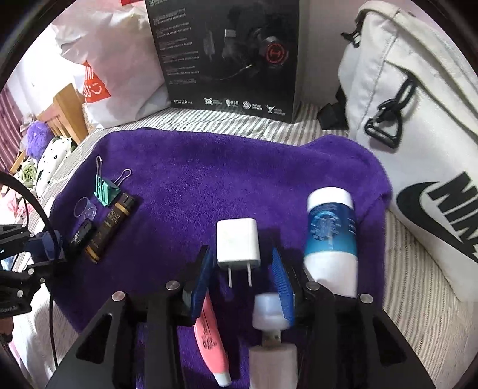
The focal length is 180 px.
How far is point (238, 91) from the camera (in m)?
0.218
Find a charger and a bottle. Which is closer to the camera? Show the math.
Charger: at (238, 239), depth ≈ 11.3 cm
Bottle: at (331, 264), depth ≈ 9.2 cm
Compare the depths: 9.2 < 11.3
Closer: bottle
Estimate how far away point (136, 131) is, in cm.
18.7
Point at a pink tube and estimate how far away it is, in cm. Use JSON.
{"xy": [206, 331], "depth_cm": 9.3}
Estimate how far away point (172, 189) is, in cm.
17.3
